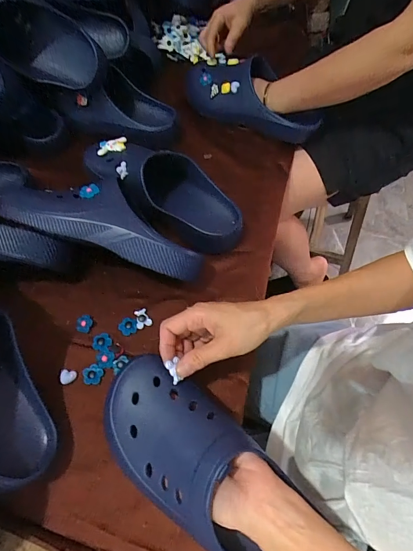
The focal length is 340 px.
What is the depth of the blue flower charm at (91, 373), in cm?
42.5
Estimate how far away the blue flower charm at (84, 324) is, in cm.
46.2
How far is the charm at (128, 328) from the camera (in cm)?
45.6
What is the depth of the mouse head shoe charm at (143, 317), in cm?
46.2
